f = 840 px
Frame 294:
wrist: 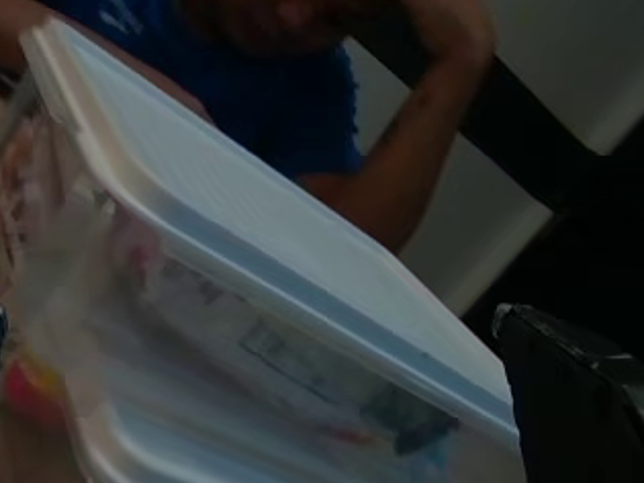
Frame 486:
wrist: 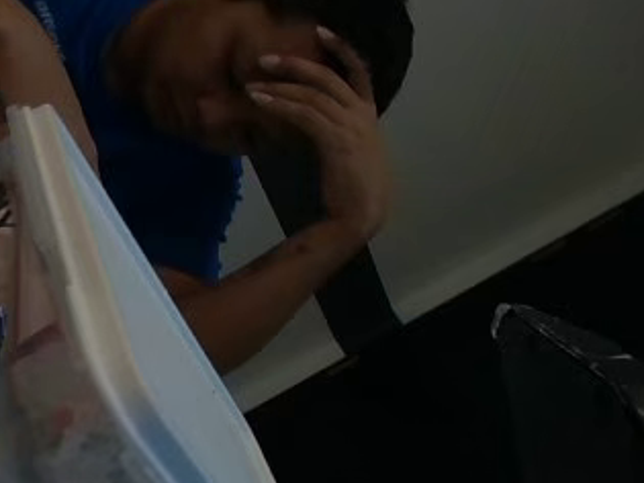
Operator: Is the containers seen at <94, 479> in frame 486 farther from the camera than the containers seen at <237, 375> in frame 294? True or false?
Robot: false
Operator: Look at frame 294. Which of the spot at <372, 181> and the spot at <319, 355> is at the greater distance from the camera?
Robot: spot at <372, 181>
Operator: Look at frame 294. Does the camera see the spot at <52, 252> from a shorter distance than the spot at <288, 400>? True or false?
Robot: true
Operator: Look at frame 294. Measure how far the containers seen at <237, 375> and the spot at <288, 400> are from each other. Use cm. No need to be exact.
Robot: 2
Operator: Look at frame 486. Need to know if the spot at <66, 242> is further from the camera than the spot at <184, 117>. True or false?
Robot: false
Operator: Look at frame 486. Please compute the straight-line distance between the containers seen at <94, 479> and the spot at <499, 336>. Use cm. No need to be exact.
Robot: 12
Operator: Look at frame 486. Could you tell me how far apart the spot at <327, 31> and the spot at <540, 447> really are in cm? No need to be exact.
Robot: 61
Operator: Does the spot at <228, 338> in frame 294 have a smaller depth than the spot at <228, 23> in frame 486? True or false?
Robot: true
